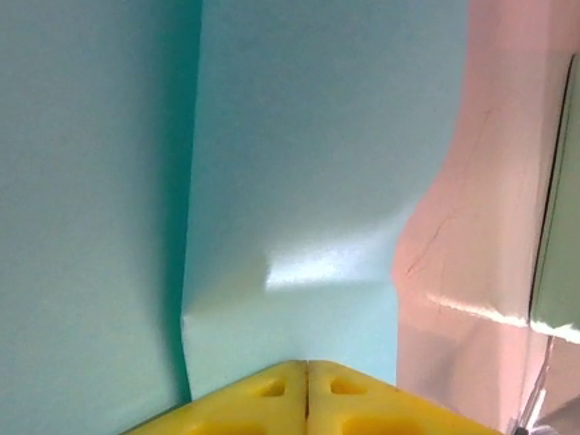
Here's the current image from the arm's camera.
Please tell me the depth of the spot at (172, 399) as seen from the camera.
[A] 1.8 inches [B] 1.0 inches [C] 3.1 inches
C
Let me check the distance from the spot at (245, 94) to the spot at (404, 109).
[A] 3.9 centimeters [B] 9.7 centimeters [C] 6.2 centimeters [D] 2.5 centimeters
C
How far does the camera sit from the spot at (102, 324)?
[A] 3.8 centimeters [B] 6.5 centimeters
B
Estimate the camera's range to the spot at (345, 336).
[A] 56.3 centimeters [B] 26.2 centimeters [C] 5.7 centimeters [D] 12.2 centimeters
D
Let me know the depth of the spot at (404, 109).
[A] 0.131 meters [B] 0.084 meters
A
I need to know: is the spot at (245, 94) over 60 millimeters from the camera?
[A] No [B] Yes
B
